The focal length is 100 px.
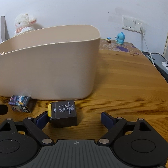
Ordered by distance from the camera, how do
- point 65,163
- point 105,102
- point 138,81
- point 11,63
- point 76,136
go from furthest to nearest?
point 138,81 → point 105,102 → point 76,136 → point 11,63 → point 65,163

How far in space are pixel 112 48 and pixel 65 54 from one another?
366mm

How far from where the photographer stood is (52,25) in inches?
19.24

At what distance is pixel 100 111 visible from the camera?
6.75 inches

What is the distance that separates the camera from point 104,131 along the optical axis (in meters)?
0.141

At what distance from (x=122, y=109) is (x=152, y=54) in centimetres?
56.7

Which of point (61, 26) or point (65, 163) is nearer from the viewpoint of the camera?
point (65, 163)

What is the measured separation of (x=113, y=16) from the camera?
1.448 feet

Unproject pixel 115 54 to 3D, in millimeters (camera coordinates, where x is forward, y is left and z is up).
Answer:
(363, -127, 118)

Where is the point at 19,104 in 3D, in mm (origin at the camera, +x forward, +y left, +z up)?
(148, 120, -37)

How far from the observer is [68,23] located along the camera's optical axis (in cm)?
48.3

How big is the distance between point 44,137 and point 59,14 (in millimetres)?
601

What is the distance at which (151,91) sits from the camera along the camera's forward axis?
211mm

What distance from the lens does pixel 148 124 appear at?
0.073 m

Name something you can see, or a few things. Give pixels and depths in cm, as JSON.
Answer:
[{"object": "blue figurine", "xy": [120, 38], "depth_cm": 46.1}, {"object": "small purple printed box", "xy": [20, 104], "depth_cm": 14.9}, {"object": "wooden table", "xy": [128, 82], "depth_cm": 23.4}, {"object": "large beige plastic bin", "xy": [46, 67], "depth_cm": 12.1}]

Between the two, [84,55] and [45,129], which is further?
[45,129]

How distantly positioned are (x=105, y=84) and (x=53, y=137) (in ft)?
0.528

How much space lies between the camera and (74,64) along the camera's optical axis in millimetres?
122
